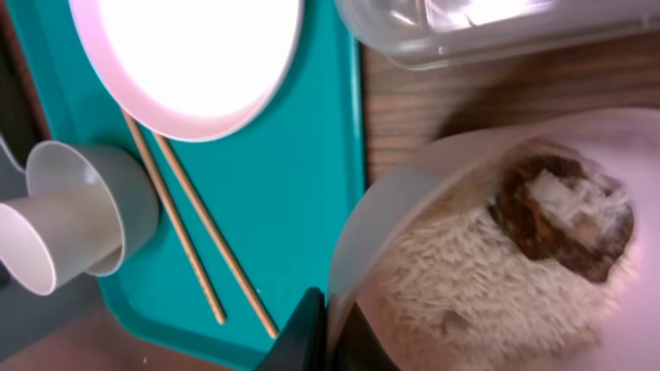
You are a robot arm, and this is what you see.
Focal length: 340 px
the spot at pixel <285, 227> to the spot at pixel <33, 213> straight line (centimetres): 17.3
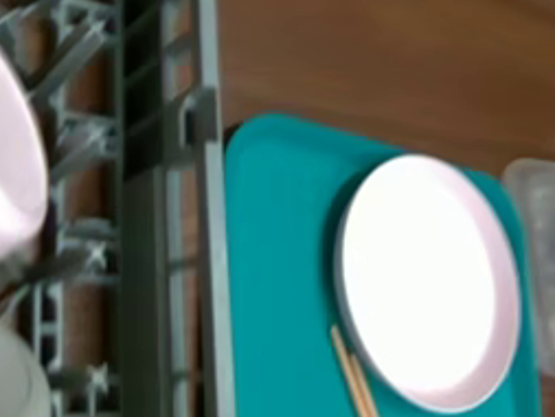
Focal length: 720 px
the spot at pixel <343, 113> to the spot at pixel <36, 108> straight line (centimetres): 24.5
